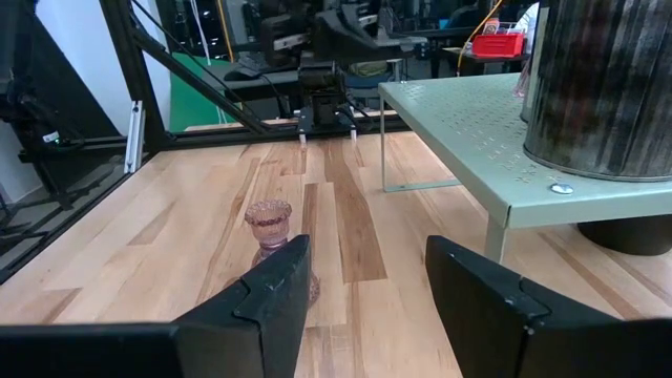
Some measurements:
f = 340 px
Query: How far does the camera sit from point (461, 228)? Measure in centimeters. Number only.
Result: 40.1
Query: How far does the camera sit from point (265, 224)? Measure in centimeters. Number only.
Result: 27.2
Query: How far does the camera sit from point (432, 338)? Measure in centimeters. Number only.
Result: 26.7
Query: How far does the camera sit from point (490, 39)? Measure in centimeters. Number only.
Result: 177.9
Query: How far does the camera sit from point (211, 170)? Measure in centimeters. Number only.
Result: 61.3
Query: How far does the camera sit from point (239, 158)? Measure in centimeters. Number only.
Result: 66.4
